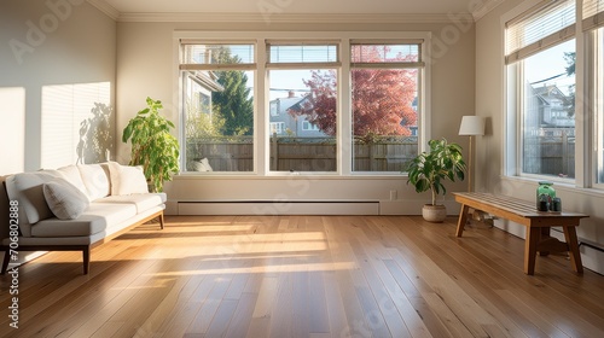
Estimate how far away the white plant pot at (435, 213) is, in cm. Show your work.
Edge pixels: (421, 213), (446, 213)
Real span ≈ 32.5 cm
Span in the image = 446 − 421 = 25 px
Focal length ≈ 430 px
Depth = focal length × real span / span in the image = 430 × 32.5 / 25 = 559.0 cm
